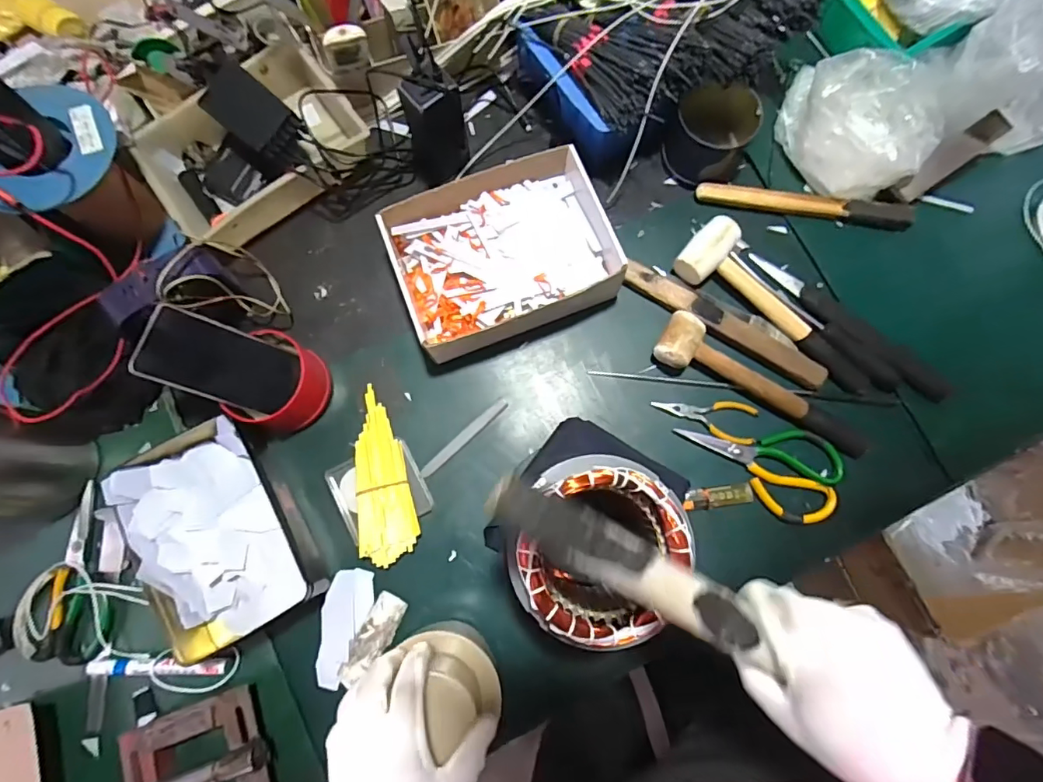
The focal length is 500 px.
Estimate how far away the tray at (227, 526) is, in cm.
53.4
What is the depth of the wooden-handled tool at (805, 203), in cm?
63.2
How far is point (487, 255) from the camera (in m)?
0.565
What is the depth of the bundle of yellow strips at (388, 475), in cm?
56.8
